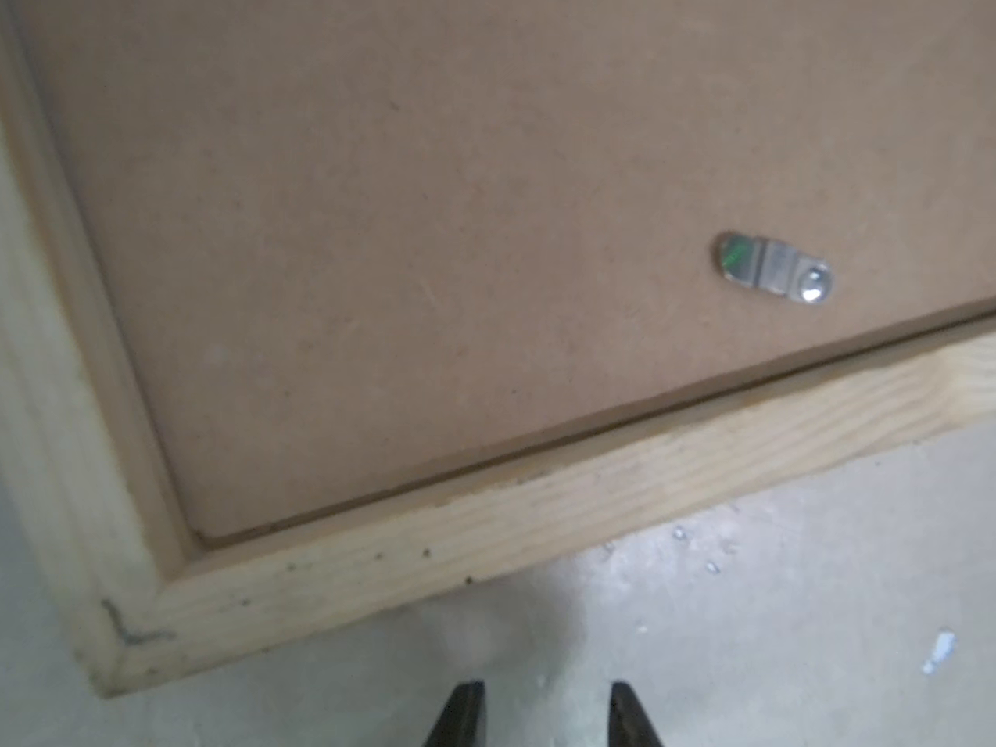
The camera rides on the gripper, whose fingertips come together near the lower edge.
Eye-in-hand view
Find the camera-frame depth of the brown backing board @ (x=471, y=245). Depth: 94 millimetres.
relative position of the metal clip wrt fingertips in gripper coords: Go 46 millimetres right, 66 millimetres up and 40 millimetres forward.
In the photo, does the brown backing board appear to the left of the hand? yes
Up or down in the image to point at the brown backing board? The answer is up.
